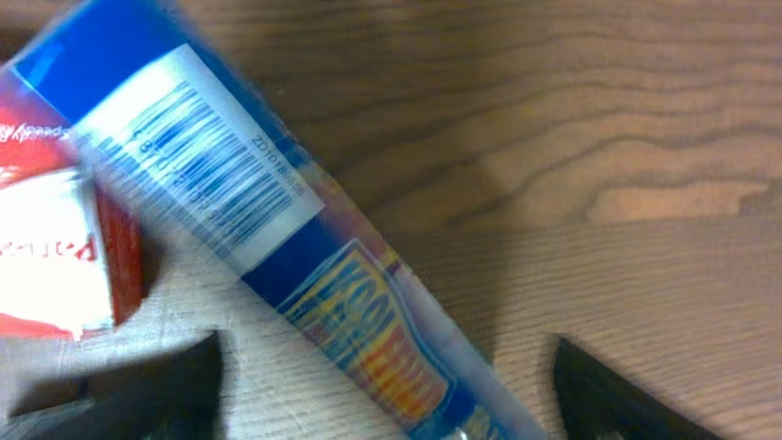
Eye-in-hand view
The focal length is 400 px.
Fingertips: closer than 0.1m to the blue packet? -> yes
